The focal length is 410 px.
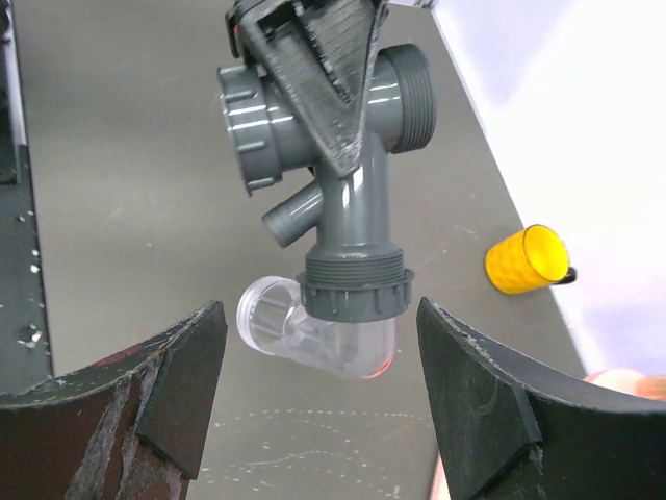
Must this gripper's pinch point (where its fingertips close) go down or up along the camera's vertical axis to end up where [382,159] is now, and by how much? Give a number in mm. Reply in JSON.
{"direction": "up", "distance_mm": 70}

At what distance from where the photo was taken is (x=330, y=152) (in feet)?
0.642

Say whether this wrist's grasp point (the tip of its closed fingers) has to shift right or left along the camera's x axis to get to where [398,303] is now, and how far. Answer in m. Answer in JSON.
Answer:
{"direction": "right", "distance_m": 0.039}

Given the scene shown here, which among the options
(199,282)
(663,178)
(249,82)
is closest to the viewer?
(249,82)

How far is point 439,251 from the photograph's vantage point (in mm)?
619

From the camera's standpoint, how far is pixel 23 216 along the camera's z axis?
415 mm

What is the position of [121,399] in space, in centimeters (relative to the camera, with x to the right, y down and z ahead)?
(-3.8, 2.6, 7.2)

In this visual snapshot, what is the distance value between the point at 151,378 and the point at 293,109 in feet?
0.472

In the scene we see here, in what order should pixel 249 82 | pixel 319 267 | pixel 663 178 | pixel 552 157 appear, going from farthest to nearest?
pixel 552 157, pixel 663 178, pixel 319 267, pixel 249 82

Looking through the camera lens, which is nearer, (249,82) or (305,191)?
(249,82)

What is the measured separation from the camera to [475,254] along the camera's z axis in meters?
0.646

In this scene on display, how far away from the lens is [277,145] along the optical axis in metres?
0.198

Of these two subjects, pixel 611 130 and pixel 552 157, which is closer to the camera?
pixel 611 130

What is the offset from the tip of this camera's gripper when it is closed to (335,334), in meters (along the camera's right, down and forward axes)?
(0.005, 0.027, 0.087)

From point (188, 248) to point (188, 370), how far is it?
0.391 meters

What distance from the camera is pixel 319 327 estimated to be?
24.1cm

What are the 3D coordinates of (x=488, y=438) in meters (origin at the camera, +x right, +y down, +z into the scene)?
(0.032, 0.038, 0.084)

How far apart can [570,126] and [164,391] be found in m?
0.740

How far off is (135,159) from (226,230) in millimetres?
136

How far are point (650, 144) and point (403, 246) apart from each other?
37.1cm

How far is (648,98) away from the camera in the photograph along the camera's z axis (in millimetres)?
558

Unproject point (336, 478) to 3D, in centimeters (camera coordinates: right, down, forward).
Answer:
(0.4, 24.9, 44.7)

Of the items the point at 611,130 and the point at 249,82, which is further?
the point at 611,130

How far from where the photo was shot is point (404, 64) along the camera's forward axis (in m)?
0.206

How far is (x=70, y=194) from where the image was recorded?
1.450ft

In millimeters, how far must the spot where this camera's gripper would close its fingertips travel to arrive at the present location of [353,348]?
92

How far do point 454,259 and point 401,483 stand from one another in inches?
12.55
